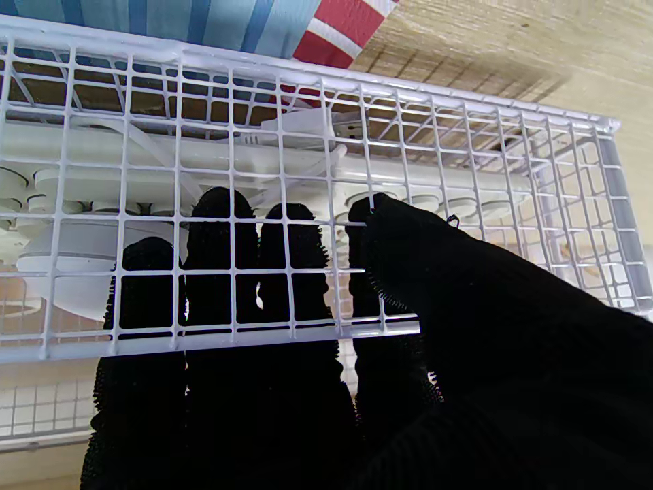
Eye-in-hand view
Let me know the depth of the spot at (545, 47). Around 142 millimeters.
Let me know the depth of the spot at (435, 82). Around 159 millimeters.
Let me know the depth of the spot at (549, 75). Around 160 millimeters.
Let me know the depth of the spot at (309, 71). Around 123 millimeters.
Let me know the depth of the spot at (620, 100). Around 183 millimeters.
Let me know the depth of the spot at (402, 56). Around 142 millimeters.
